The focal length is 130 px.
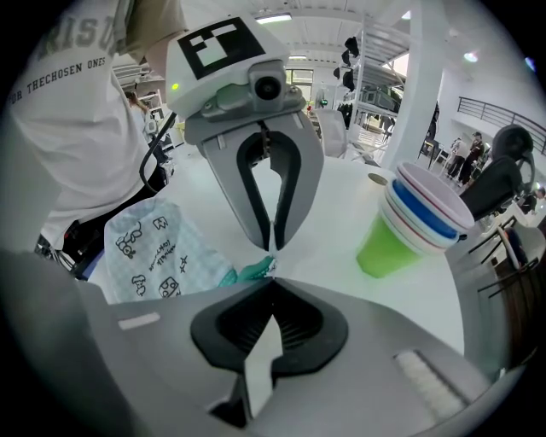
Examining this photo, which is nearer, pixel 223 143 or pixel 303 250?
pixel 223 143

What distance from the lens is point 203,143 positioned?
0.320 ft

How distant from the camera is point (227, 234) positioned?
0.516ft

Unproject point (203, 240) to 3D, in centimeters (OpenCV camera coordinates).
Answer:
(-7.6, 2.5, 12.2)

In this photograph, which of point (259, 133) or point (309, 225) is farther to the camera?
point (309, 225)

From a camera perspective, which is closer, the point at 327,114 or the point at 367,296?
the point at 367,296

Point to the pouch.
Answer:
(153,248)

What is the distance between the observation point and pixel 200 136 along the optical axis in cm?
9.6

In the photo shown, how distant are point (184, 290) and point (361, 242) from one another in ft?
0.653

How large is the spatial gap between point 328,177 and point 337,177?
0.064 ft

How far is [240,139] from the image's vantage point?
0.329 feet

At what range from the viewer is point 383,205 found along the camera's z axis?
82 millimetres

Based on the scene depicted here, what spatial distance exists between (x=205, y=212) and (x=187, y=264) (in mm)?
101

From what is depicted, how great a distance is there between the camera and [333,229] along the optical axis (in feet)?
0.535

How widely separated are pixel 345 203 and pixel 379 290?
0.139m

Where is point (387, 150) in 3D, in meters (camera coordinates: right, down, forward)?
(1.182, -0.701, 1.015)

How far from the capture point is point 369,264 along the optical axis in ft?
0.357

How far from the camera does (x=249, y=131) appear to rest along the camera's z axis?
0.101m
